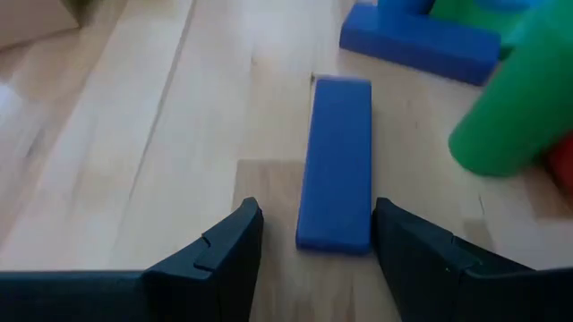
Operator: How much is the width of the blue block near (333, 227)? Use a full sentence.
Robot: From the image, the width of the blue block near (333, 227) is estimated at 24 millimetres.
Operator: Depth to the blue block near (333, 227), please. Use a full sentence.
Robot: The distance between the lens and the blue block near (333, 227) is 96 millimetres.
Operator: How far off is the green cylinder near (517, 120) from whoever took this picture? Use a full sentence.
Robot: In camera coordinates, the green cylinder near (517, 120) has a depth of 93 millimetres.
